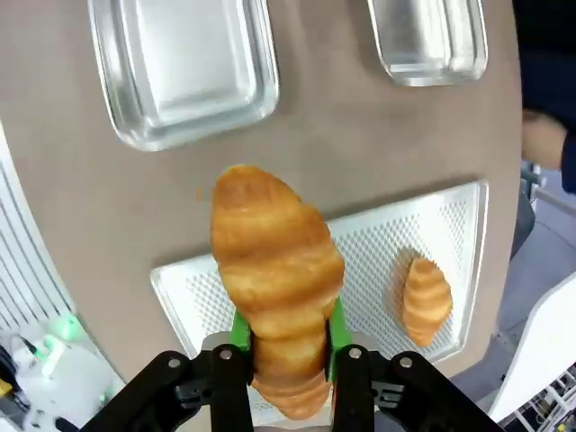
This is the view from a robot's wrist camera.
Q: Point to a steel container, then give the depth in cm.
A: 180,67, 24.6 centimetres
Q: How much distance lies between pixel 519,316 and pixel 360,176, point to point? Use a full sentence.
A: From pixel 519,316 to pixel 360,176 it is 240.7 centimetres.
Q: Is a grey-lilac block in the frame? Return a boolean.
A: false
